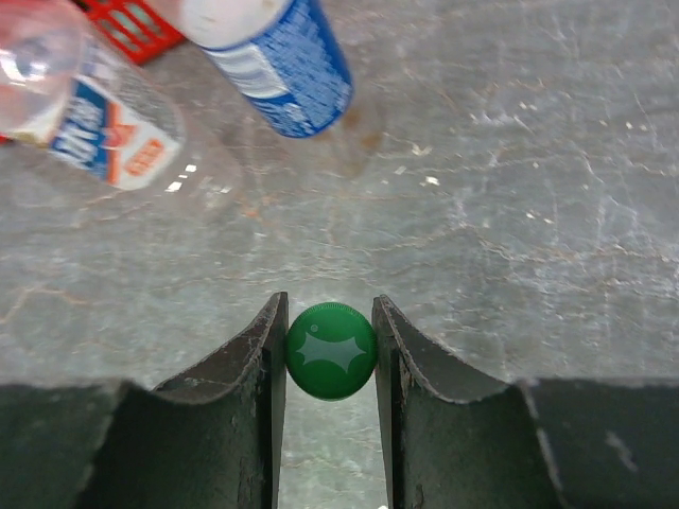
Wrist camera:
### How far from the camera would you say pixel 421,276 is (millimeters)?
Pixel 421,276 sits about 262 millimeters away.

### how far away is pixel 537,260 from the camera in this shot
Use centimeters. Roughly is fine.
Roughly 24 centimeters.

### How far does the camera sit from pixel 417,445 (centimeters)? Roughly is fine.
The depth is 7 centimeters.

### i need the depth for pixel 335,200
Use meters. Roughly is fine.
It's roughly 0.29 meters from the lens.

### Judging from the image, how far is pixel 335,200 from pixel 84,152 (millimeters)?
Best guess: 154 millimeters.

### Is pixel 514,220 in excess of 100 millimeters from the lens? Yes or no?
yes

